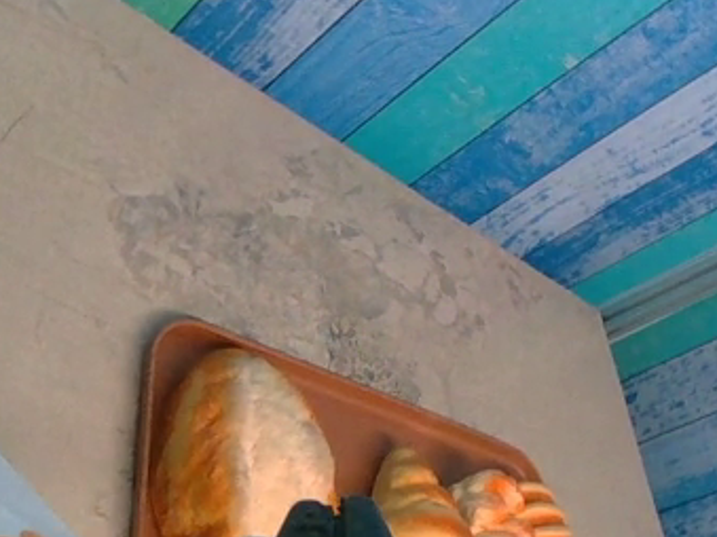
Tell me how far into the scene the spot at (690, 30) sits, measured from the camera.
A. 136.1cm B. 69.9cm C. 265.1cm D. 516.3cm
B
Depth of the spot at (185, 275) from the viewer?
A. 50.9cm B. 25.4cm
A
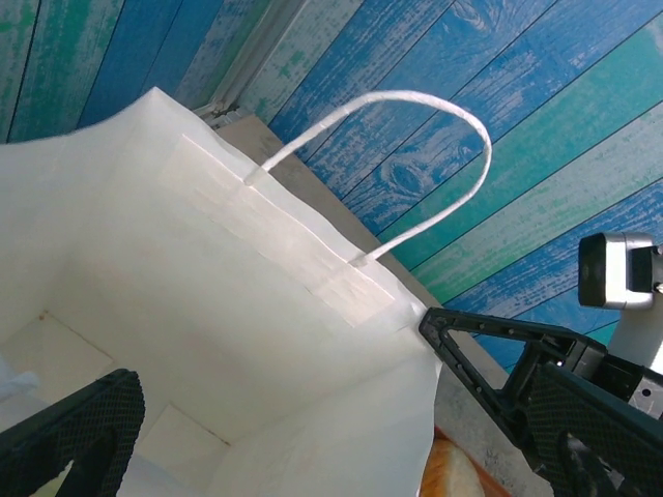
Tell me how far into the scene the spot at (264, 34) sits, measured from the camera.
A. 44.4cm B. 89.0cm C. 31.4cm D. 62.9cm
D
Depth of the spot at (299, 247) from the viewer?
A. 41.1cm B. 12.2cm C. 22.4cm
C
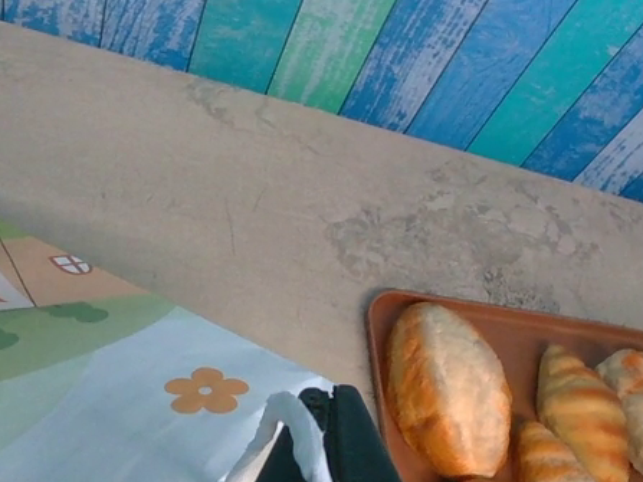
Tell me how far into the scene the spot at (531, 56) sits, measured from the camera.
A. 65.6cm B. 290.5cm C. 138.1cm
A
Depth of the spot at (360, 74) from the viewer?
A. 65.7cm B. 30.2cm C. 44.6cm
A
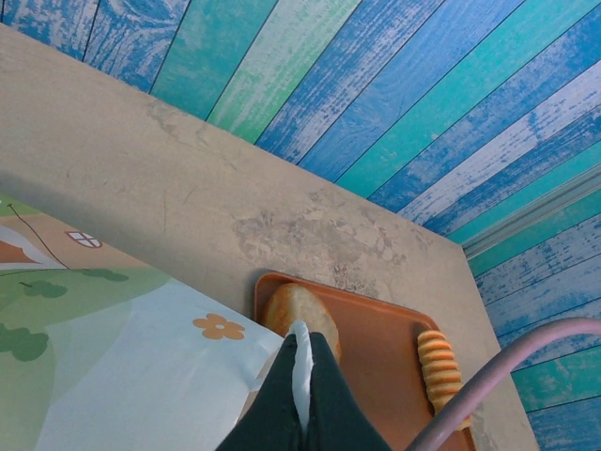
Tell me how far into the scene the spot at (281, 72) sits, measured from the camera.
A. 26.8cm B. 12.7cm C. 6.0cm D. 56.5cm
D
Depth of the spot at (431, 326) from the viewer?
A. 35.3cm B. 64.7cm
B
